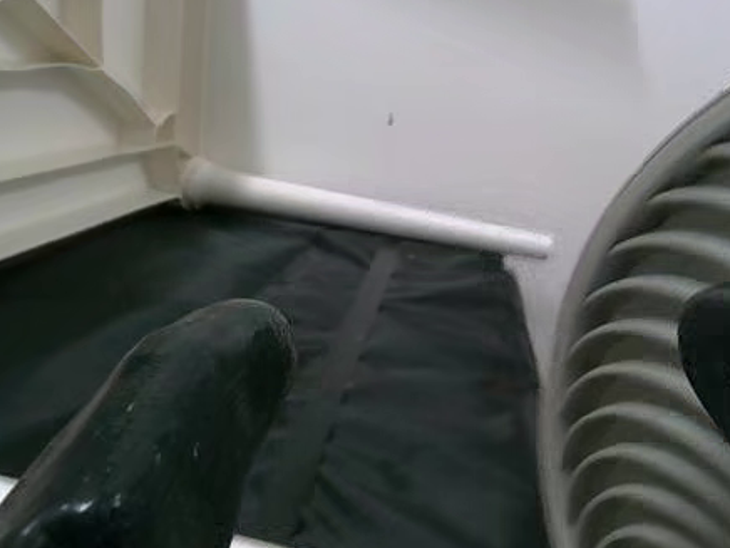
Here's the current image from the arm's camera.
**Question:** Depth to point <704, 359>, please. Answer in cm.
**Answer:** 9.5 cm

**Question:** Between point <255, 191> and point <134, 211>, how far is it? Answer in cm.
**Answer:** 11.9 cm

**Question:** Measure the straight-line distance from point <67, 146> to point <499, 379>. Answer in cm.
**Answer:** 35.5 cm

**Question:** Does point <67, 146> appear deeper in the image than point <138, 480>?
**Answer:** yes

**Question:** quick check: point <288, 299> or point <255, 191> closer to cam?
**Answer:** point <288, 299>

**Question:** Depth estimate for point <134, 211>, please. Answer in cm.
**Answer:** 61.3 cm

